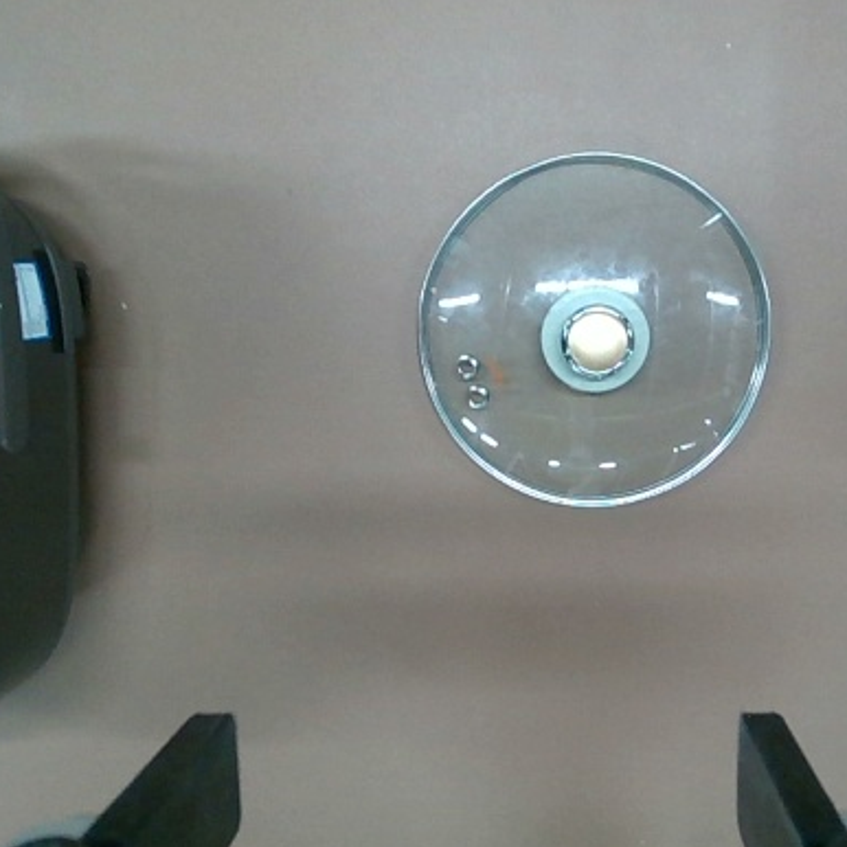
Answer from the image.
- Tell me the sideways distance I'd have to cover to line up with the lid located at (597, 308).
- Should be 0.044m to the right.
- wrist view, how much up or down to line the jaws with the lid located at (597, 308)?
- Target offset 0.094m up.
- Quick check: fingertips to the lid located at (597, 308), along the approach axis, how far?
- Approx. 0.394m.
